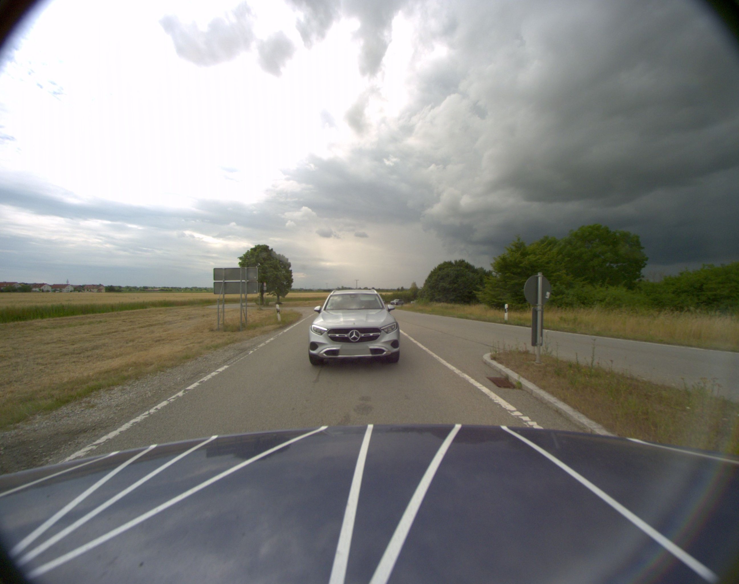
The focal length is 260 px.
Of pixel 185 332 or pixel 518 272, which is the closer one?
pixel 185 332

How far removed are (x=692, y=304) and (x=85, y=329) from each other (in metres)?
32.8

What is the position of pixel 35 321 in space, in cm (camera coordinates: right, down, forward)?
(-2047, 162, 1582)

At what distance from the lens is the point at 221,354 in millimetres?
7260

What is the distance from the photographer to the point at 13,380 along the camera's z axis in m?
5.24

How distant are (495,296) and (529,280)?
2.92 meters

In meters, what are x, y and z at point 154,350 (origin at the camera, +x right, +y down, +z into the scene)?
(-7.07, 1.80, 8.49)

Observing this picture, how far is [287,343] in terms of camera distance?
865 cm

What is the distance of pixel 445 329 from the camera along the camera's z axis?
11.8 metres

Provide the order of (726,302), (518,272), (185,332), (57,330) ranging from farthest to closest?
(518,272)
(726,302)
(57,330)
(185,332)

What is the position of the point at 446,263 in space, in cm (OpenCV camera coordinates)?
(1480, -602, 5049)

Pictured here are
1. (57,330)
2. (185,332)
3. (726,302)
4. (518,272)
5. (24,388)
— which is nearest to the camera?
(24,388)

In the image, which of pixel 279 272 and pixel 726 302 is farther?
pixel 279 272

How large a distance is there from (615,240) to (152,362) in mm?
31320

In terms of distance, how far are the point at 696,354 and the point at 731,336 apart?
173 inches

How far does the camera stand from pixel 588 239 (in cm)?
2315

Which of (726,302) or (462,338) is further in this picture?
(726,302)

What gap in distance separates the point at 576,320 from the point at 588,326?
899mm

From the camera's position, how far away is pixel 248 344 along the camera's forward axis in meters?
8.70

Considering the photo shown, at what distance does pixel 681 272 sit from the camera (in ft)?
57.7

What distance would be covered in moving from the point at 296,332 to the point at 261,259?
2608cm

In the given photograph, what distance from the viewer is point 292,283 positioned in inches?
1635

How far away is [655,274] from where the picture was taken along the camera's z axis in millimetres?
55899
